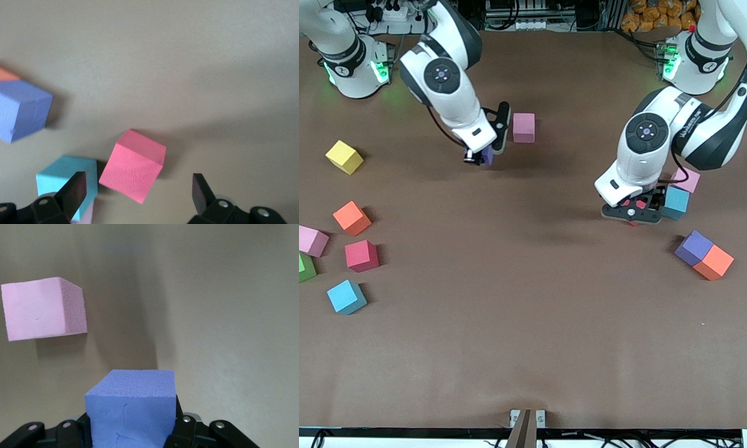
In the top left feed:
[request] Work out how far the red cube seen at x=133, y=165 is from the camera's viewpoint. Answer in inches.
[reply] 8.2
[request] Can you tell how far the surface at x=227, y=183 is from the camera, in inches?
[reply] 10.3
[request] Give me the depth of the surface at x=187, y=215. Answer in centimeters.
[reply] 28.2
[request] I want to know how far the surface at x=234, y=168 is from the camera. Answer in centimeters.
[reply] 25.5
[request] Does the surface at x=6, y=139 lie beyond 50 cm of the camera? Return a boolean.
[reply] false
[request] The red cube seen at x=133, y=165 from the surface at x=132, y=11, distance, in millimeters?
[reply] 191
